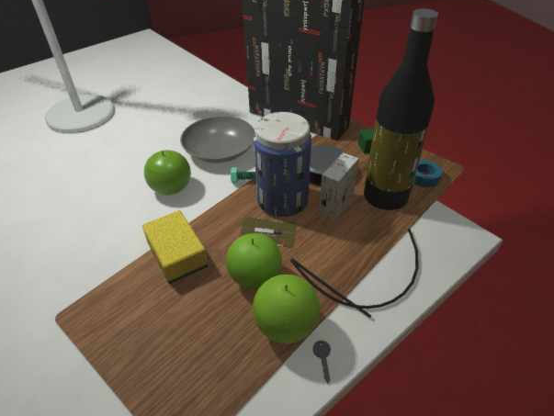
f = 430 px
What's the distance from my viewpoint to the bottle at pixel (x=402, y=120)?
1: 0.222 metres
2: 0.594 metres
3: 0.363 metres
2

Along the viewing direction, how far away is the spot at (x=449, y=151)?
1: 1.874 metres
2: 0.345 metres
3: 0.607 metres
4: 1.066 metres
1

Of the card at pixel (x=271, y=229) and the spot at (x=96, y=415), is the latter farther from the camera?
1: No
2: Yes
1

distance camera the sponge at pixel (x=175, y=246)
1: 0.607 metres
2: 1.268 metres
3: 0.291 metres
1

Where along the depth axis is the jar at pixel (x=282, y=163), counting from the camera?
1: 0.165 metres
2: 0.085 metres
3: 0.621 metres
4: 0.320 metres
3

